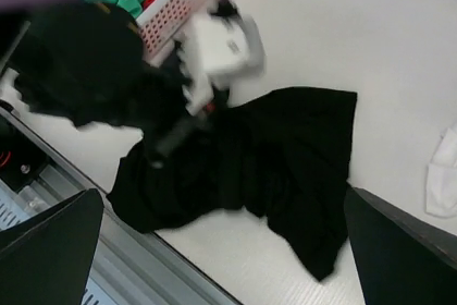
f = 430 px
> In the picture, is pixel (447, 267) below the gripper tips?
yes
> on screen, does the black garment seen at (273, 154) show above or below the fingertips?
above
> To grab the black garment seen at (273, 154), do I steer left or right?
right
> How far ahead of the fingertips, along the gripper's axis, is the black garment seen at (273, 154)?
approx. 9.8 inches
